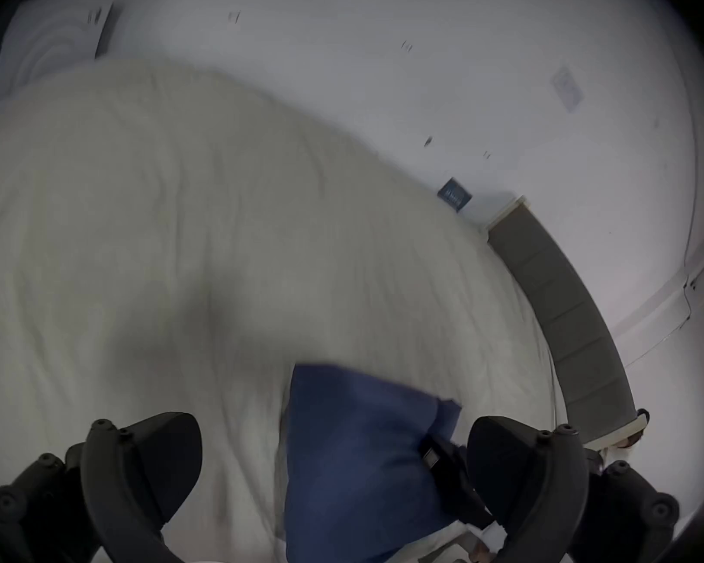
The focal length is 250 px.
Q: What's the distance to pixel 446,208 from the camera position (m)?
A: 0.989 m
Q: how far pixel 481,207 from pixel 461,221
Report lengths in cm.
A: 33.1 cm
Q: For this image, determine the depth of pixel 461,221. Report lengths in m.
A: 1.028 m
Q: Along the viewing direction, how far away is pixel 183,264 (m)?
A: 0.196 m
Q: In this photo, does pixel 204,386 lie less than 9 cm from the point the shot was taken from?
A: No
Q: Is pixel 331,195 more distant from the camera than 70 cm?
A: No
